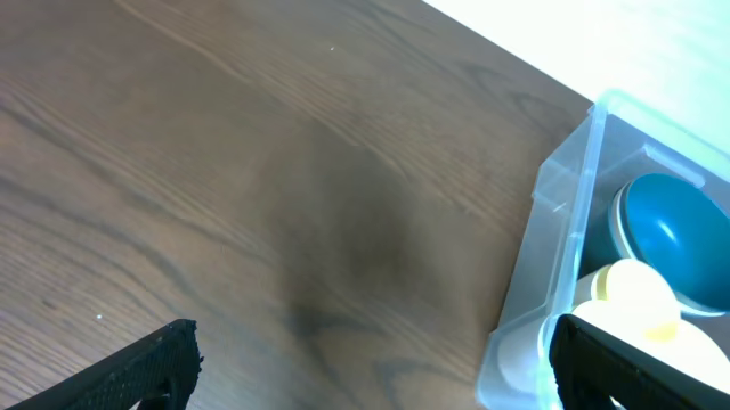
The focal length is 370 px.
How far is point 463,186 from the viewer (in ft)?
1.588

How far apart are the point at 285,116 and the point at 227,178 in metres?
0.111

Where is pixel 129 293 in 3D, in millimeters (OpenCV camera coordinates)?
(-212, 78, 327)

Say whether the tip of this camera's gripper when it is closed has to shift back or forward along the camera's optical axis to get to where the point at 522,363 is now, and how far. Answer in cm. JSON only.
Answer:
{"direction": "forward", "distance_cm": 23.0}

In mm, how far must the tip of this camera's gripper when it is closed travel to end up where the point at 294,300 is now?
283

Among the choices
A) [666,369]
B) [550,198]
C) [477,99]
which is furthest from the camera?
[477,99]

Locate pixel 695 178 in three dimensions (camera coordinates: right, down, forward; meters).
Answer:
(0.405, -0.034, 0.453)

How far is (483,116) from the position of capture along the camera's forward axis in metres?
0.554

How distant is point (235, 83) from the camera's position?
45.9 centimetres

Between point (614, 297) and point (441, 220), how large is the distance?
0.626 feet

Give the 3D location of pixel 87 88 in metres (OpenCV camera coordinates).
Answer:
(-0.308, -0.129, 0.403)

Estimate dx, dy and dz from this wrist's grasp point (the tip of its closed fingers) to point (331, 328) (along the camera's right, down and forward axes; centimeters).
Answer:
(-3.4, 8.6, 26.5)

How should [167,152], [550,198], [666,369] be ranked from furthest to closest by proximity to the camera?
[550,198]
[167,152]
[666,369]

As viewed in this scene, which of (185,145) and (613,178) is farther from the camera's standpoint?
(613,178)

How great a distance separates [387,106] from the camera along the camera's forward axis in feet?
1.676

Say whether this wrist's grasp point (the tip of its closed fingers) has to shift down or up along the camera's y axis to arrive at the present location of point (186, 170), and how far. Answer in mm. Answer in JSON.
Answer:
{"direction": "up", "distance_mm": 71}

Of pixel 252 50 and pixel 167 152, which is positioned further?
pixel 252 50

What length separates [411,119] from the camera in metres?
0.513

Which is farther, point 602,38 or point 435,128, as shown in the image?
point 602,38

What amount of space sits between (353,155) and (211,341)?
0.838 feet

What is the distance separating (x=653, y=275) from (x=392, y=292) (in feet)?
0.813

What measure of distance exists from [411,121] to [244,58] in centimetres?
23.5

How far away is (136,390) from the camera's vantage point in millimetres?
71

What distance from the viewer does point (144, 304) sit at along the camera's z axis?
0.327 meters

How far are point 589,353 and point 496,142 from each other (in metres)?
0.495

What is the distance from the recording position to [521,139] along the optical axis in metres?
0.555

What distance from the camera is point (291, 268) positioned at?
0.376 meters
